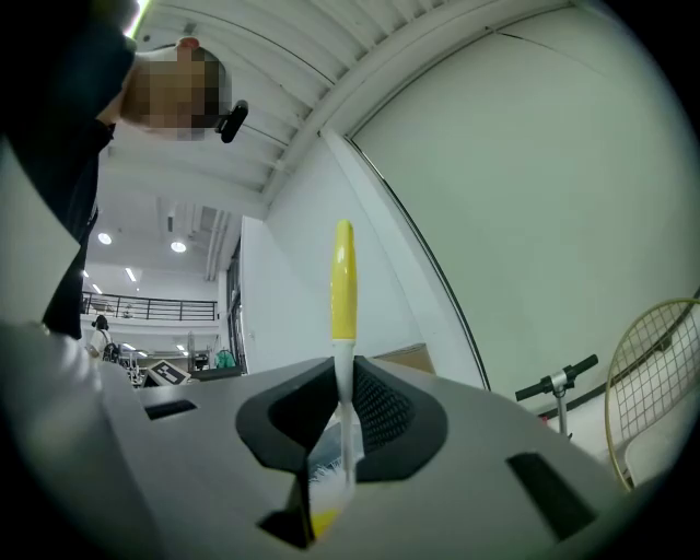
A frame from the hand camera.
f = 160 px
**Let me know how far beyond the point at (328, 259) the point at (353, 143) sits along the viewing direction.
Options: 0.5 feet | 0.7 feet | 0.3 feet**
0.7 feet

**Depth-wise, which is further back, the point at (238, 319) or the point at (234, 198)?
Options: the point at (238, 319) | the point at (234, 198)**
the point at (238, 319)

**How far back from the lens is the point at (280, 249)?
Options: 7.5 feet | 4.6 feet | 12.1 feet**
4.6 feet

**Is the point at (497, 198) or is the point at (217, 304) the farther one from the camera?
Options: the point at (497, 198) | the point at (217, 304)**
the point at (217, 304)

**how far away is the point at (238, 319) from the point at (328, 259)
Options: 12.6 feet | 8.4 feet**
12.6 feet

